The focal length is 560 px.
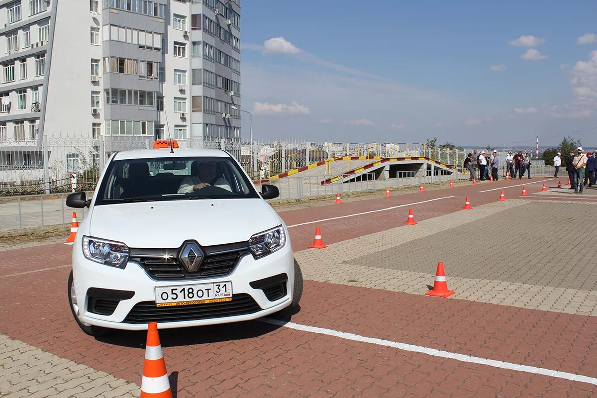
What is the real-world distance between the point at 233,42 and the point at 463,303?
217 ft

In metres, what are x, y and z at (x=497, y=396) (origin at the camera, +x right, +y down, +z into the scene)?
(1.39, 1.37, 3.88)

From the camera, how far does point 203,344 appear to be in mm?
5012

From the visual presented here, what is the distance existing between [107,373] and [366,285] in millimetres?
3814

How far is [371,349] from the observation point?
482 cm

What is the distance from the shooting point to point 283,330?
538cm

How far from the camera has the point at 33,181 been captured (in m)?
24.9

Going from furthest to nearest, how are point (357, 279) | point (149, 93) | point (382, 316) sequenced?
point (149, 93) > point (357, 279) > point (382, 316)

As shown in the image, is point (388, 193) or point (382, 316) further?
point (388, 193)

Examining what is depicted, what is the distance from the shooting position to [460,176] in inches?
1635

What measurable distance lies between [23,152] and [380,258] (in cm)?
2179

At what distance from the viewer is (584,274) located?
7930 mm

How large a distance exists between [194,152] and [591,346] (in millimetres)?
4643

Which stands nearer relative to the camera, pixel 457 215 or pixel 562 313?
pixel 562 313

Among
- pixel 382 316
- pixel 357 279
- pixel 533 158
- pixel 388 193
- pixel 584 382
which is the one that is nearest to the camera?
pixel 584 382

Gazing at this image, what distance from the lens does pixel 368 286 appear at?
7266 mm

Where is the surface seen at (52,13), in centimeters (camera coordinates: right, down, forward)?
(-2107, -1587, 4778)

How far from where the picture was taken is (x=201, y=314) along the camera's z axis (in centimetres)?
460

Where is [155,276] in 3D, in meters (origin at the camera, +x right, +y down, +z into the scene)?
(-1.15, 0.63, 4.50)

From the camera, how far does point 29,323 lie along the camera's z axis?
5797 mm

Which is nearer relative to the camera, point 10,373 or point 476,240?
point 10,373

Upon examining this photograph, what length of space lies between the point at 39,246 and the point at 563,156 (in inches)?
2533

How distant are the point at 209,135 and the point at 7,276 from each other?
53.9m
